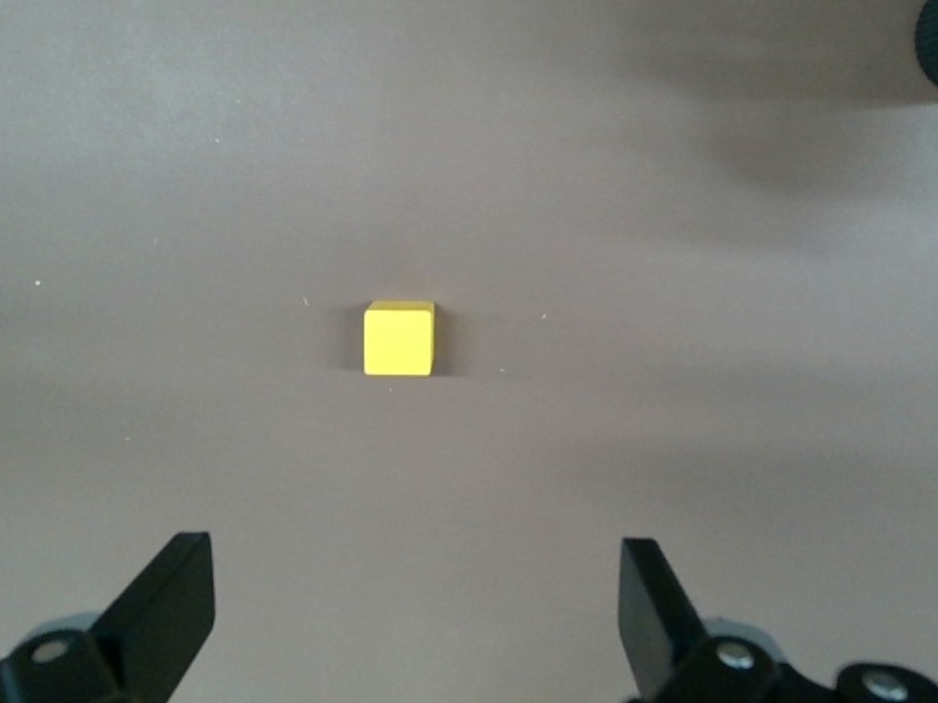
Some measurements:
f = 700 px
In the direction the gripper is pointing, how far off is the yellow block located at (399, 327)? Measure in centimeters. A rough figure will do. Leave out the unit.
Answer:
35
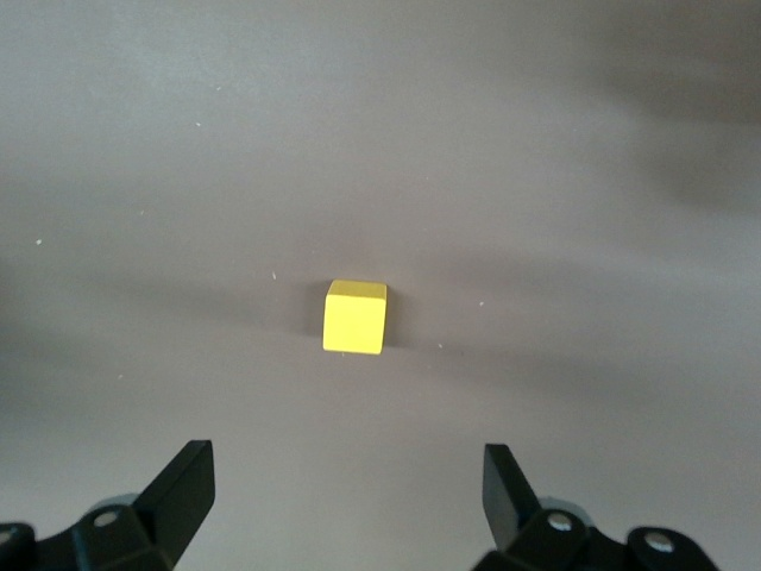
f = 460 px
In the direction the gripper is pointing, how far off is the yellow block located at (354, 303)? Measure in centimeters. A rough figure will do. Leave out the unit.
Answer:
22
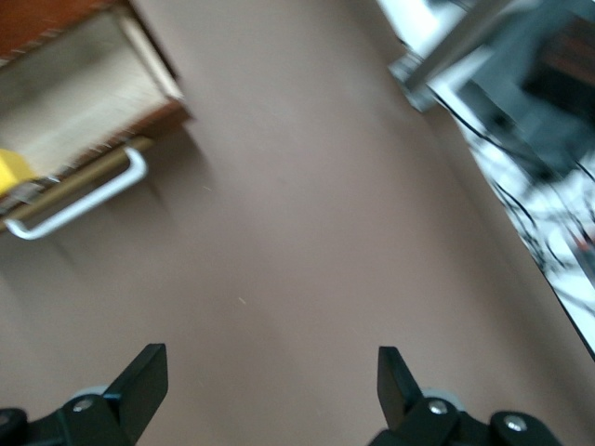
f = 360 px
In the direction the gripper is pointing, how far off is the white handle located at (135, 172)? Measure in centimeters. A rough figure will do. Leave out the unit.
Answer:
28
